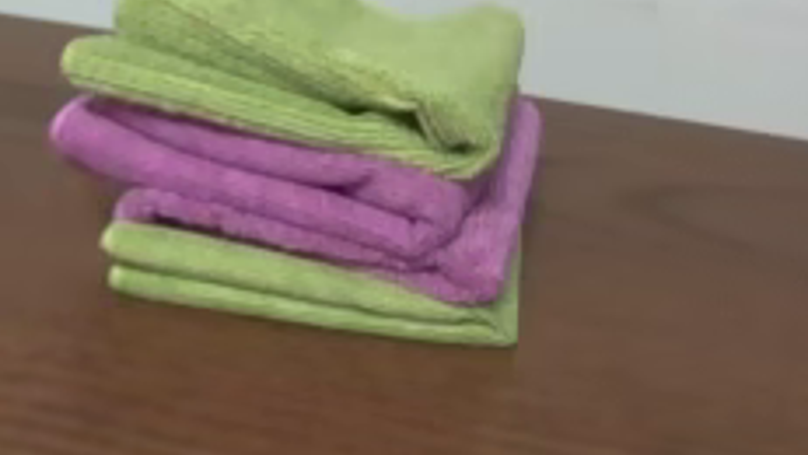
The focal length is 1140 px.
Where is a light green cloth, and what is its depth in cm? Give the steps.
Location: (250, 50)
Edge pixels: (120, 3), (507, 100)
Apparent size = √((507 - 120)² + (100 - 3)²) = 399 px
Actual size ≈ 14.0 cm
Depth = focal length · actual size / apparent size = 1140 · 14.0 / 399 = 40.0 cm
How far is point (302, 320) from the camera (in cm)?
42.0
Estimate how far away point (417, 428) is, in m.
0.380
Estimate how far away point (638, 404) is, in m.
0.405
